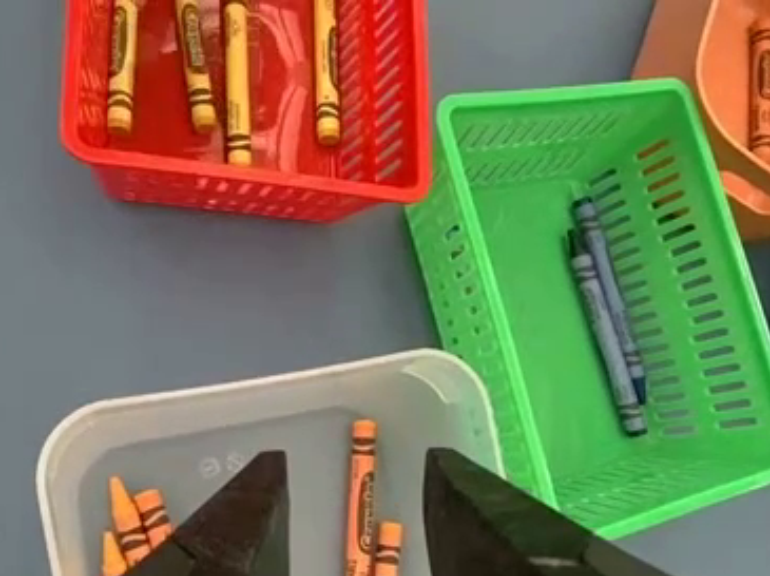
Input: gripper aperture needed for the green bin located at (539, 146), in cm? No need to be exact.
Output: 11 centimeters
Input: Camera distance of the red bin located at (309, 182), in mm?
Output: 207 millimeters
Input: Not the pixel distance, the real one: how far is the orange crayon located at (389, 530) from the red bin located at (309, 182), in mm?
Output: 124 millimeters
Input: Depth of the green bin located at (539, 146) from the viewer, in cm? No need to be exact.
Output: 27 centimeters
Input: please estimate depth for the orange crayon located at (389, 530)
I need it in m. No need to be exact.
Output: 0.25 meters
